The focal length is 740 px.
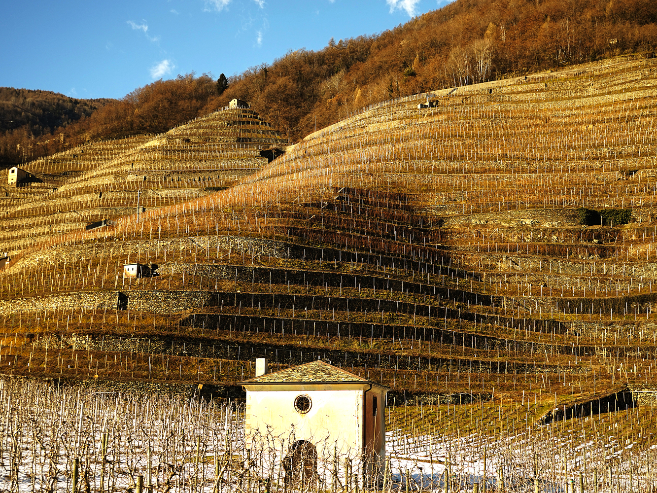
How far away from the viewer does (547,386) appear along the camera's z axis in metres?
45.2

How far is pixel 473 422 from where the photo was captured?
38506 mm

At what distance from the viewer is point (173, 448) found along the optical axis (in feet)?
86.5

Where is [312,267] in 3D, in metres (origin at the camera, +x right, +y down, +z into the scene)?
(-1.17, 1.59, 55.01)

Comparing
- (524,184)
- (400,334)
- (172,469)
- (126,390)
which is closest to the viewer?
(172,469)

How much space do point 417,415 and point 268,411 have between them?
16.3 metres

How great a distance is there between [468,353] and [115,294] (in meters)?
23.8

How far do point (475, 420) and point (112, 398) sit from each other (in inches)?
760

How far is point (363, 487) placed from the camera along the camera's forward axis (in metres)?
25.5

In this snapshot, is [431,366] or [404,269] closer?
[431,366]

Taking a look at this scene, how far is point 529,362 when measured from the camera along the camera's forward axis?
1907 inches

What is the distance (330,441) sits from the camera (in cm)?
2603

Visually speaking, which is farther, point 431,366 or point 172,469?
point 431,366

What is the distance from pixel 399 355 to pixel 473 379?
4864 mm

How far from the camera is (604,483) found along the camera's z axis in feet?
88.9

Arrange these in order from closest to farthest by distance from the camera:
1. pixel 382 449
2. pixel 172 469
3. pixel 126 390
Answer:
pixel 172 469
pixel 382 449
pixel 126 390

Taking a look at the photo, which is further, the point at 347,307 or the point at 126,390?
the point at 347,307

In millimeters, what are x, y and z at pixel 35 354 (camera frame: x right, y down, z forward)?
(-17470, 6445, 44385)

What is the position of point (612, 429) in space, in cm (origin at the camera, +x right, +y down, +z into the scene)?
(1392, 898, 3630)

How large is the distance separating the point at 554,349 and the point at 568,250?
1405 cm

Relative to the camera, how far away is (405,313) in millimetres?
52553

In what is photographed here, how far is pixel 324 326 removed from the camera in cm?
4947

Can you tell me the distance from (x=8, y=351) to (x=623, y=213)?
50877 millimetres
